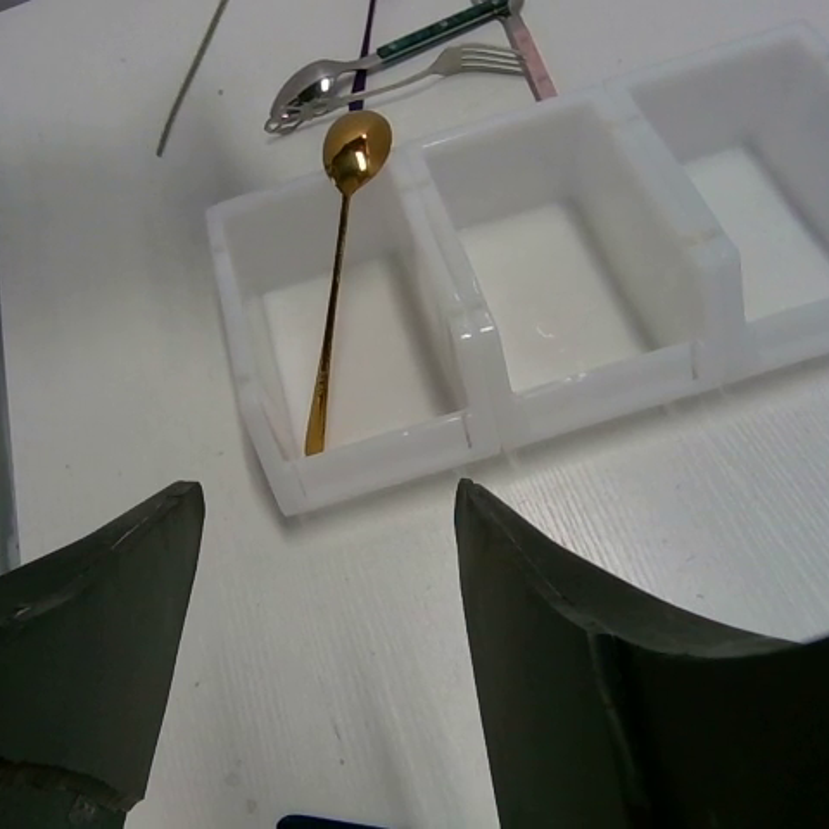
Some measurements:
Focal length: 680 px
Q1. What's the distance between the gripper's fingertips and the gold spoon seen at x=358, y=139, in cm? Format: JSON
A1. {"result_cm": 30}

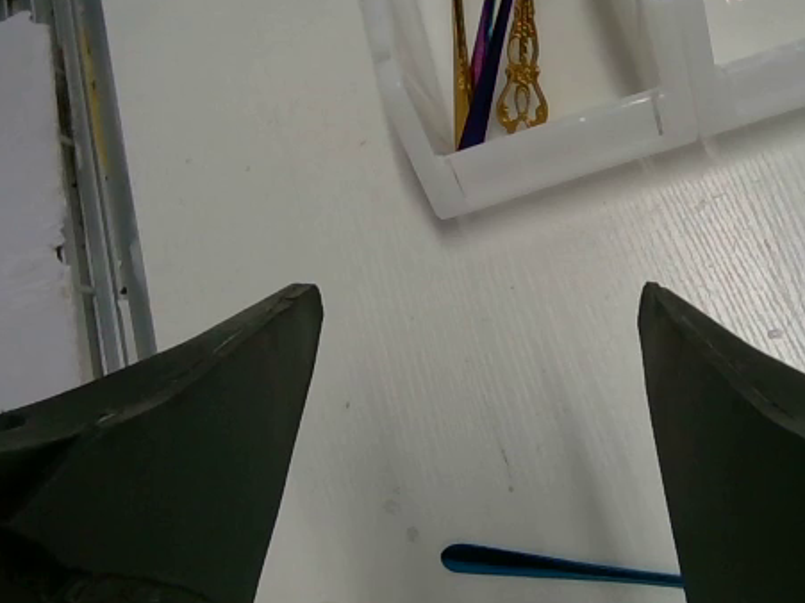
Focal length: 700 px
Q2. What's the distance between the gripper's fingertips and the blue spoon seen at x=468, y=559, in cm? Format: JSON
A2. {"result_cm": 20}

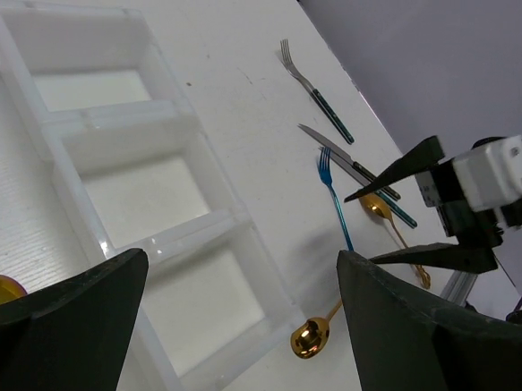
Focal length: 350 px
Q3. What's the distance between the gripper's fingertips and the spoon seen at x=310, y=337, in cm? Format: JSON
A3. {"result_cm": 31}

